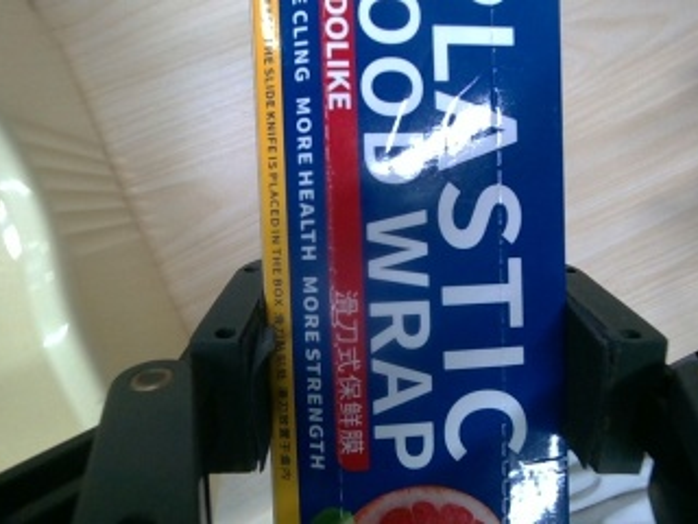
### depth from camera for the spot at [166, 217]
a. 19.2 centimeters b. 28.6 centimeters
b

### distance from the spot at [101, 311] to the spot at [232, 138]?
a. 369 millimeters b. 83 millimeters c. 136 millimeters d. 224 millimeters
c

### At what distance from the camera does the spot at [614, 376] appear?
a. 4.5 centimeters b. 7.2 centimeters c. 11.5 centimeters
b

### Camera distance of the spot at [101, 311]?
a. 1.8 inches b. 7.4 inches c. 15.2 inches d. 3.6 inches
b

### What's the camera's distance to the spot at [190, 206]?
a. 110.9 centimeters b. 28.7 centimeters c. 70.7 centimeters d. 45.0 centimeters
b

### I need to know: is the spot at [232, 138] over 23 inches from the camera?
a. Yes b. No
b

